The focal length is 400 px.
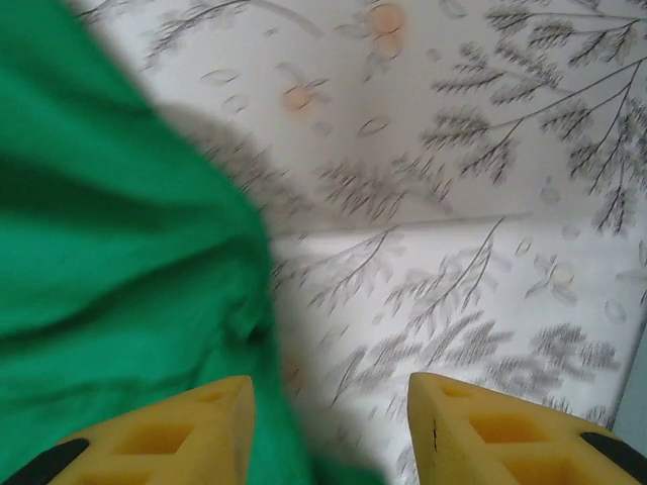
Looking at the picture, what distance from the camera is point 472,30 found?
0.465 ft

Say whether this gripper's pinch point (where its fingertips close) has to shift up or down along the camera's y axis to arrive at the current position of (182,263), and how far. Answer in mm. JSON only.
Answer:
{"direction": "up", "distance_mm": 28}

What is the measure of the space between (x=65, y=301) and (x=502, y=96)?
0.17m

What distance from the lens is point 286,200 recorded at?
143 millimetres

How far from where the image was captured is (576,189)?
14.3 centimetres

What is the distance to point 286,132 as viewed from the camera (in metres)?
0.14

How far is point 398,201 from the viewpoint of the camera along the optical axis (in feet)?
0.47

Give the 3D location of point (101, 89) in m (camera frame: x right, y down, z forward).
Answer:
(-0.080, -0.055, 0.139)

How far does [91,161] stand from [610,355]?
201 mm

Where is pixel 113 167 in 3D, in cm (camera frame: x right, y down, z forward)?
(-7.5, -2.6, 13.8)

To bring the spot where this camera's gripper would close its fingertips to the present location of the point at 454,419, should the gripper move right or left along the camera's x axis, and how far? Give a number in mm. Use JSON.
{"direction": "right", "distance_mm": 21}

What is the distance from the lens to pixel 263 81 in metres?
0.14

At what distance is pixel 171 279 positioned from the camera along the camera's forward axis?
14.0 cm

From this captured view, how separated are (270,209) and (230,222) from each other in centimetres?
1.5

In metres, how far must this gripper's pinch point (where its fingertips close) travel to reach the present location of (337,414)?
0.06

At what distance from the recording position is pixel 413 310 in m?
0.14

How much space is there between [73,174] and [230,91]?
2.48 inches

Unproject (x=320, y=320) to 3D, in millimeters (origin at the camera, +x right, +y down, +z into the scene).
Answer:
(-2, 29, 144)

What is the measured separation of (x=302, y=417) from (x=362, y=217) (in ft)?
0.25

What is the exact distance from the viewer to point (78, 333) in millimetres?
137

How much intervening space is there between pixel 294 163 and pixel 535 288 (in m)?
0.10

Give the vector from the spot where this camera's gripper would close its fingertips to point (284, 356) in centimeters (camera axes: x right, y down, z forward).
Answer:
(-1.7, 0.6, 5.1)
